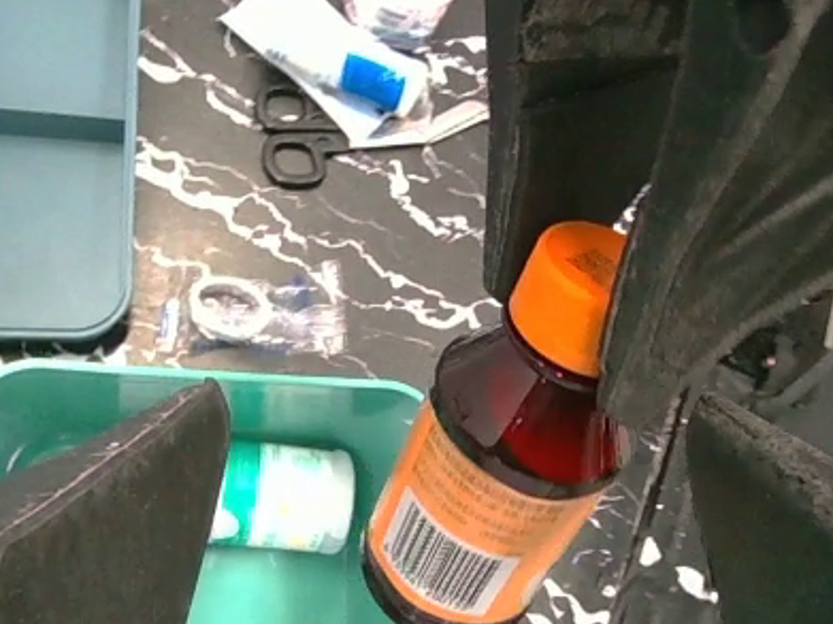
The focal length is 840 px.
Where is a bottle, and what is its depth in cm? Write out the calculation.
Position in the image: (508, 463)
Edges: (430, 396), (612, 475)
Apparent size = √((612 - 430)² + (475 - 396)²) = 198 px
True size ≈ 3.9 cm
Distance = focal length × true size / apparent size = 840 × 3.9 / 198 = 16.5 cm
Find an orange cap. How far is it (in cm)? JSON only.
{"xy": [559, 299], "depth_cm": 14.8}
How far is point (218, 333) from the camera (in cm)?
39.3
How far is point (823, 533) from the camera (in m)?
0.092
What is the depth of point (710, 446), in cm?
13.4
